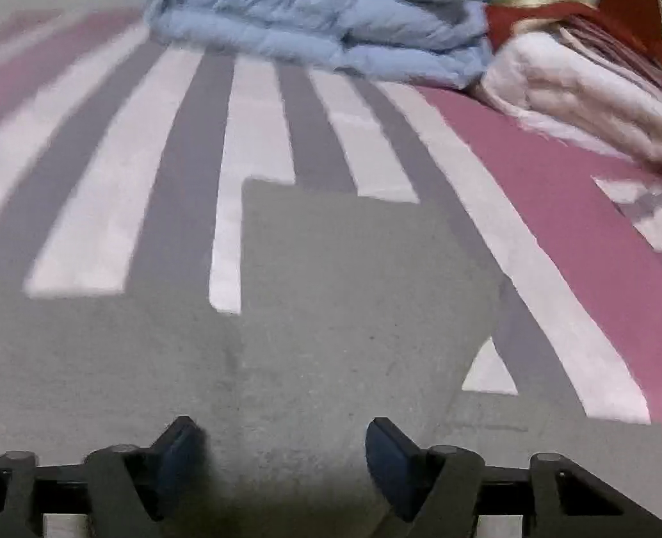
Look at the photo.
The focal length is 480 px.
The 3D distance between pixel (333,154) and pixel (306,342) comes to 0.21 metres.
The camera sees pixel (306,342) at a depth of 0.22 metres.
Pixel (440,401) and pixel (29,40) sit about 0.77 metres from each other.
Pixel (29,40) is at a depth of 0.58 metres.
